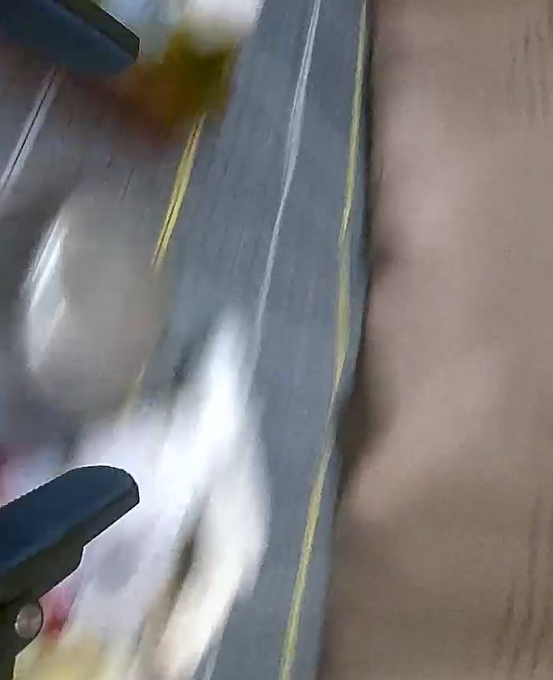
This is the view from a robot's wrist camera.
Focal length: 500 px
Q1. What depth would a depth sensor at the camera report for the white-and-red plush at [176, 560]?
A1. 27.5 cm

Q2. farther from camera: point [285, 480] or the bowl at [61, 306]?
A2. point [285, 480]

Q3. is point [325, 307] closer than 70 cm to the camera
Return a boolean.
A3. true

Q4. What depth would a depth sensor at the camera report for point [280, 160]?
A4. 40.3 cm

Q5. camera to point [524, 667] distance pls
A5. 30.1 cm

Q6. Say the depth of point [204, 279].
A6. 33.5 cm

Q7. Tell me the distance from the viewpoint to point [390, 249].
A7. 50.1 cm

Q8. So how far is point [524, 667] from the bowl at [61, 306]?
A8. 41.0 cm

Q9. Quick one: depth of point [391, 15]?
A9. 57.1 cm

